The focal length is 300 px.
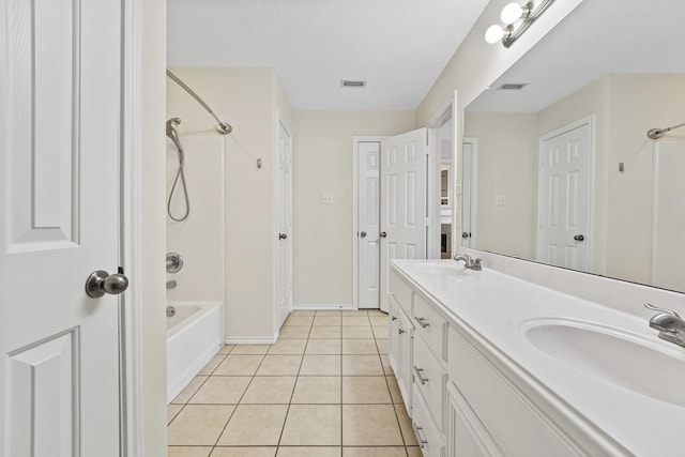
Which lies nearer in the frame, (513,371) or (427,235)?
(513,371)

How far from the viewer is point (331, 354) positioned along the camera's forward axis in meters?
2.42

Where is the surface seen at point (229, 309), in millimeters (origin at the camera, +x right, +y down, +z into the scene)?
(-997, 718, 2621)

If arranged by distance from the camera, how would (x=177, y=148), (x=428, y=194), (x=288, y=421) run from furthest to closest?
(x=428, y=194)
(x=177, y=148)
(x=288, y=421)

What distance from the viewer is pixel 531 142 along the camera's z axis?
1.38m

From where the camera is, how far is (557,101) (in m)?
1.22

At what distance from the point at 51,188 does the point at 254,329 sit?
221 cm

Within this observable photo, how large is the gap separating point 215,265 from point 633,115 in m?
2.68

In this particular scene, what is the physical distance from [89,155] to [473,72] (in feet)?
7.08

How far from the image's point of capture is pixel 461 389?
853 mm

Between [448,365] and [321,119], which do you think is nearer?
[448,365]

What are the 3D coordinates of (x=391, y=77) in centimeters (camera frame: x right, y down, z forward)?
(45, -140, 275)

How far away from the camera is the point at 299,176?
3564 millimetres

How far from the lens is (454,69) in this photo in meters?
2.36

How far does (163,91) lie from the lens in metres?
1.06

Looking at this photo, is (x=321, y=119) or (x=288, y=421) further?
(x=321, y=119)

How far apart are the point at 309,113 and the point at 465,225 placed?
7.72 ft

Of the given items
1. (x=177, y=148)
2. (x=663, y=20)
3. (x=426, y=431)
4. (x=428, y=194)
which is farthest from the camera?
(x=428, y=194)

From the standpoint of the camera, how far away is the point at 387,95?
3.15 meters

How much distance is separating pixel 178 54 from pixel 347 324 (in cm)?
288

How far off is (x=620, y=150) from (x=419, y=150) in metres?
2.20

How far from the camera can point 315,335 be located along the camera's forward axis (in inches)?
111

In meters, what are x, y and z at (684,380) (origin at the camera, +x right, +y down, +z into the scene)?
(0.68, 0.30, 0.59)
